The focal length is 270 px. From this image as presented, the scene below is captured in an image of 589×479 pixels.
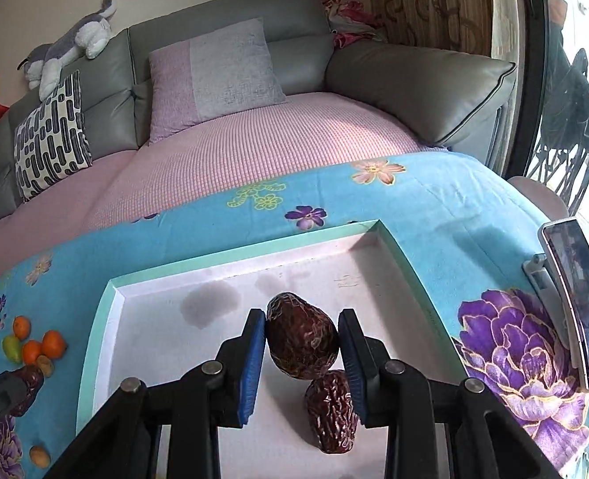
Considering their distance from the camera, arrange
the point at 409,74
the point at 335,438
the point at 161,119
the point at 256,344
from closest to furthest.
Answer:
the point at 256,344 → the point at 335,438 → the point at 409,74 → the point at 161,119

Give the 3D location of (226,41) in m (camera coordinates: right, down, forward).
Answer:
(-0.209, -0.606, 0.650)

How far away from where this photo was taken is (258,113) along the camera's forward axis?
2.054 ft

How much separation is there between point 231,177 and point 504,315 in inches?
16.70

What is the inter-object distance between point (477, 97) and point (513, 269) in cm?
38.5

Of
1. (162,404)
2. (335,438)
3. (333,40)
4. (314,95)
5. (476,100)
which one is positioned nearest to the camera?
(162,404)

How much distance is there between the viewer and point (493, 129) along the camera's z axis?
1.492ft

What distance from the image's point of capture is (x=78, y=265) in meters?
0.32

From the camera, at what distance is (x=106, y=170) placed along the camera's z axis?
691 mm

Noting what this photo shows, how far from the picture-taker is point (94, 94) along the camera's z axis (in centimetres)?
73.5

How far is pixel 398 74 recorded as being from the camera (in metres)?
0.52

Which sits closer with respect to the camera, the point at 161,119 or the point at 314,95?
the point at 161,119

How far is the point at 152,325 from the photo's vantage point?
0.23m

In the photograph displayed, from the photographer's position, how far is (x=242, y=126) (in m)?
0.57

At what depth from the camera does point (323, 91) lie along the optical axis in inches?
33.34

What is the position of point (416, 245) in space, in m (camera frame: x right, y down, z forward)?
(0.124, 0.006, 0.258)

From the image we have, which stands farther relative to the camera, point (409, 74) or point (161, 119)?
point (161, 119)

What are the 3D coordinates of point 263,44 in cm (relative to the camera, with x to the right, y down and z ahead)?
(-10.0, -61.8, 69.1)

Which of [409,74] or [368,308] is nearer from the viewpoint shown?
[368,308]

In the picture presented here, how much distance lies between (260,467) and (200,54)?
0.91m

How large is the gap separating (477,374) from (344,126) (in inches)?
18.83

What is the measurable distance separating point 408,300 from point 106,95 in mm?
1174

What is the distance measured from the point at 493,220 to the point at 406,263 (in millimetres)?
162
